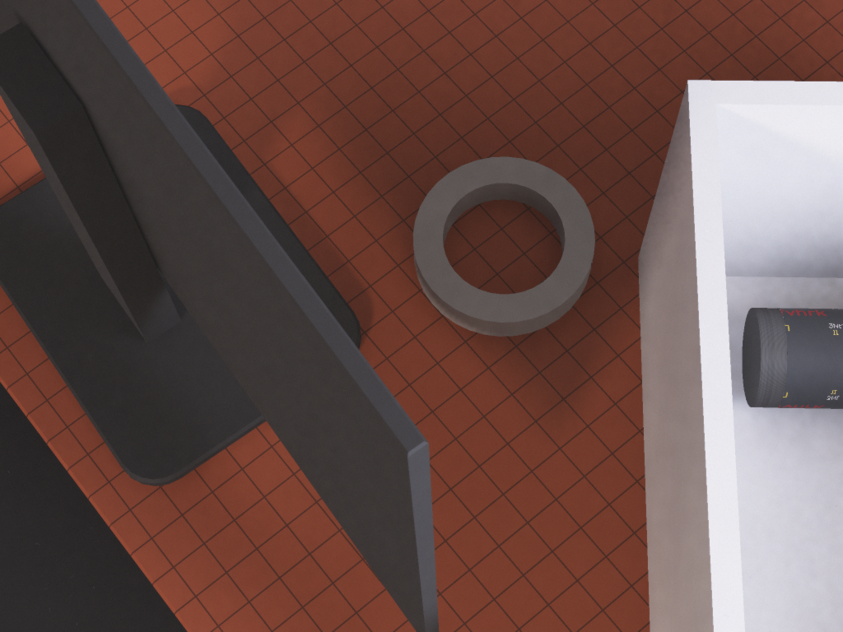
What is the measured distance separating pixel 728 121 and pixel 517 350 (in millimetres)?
231

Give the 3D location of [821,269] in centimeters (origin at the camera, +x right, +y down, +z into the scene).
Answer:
(24.7, -2.9, 93.8)

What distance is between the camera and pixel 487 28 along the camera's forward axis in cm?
102.5

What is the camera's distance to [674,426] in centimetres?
78.6

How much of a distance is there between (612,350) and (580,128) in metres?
0.16

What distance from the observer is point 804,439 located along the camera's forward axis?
0.91 m

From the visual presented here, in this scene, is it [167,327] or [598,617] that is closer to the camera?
[598,617]

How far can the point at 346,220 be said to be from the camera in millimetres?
975

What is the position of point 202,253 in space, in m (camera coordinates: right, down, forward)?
(-0.092, -0.026, 0.633)

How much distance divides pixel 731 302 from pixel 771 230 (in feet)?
0.24

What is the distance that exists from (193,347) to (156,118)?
434 mm

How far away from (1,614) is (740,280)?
100.6 cm

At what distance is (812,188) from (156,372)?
403mm

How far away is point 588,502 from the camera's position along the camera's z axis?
90.4 centimetres

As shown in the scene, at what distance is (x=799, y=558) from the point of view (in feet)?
2.91

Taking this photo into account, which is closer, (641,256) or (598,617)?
(598,617)

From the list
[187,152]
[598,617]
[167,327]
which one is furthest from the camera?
[167,327]

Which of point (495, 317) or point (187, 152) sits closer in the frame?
point (187, 152)

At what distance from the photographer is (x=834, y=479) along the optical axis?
903mm

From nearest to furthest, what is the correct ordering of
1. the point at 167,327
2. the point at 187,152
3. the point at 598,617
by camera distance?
the point at 187,152 → the point at 598,617 → the point at 167,327

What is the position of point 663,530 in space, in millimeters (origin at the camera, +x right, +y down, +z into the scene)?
(131, 117, 825)

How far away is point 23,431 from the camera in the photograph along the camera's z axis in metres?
1.71

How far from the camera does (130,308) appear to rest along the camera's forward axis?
2.897ft
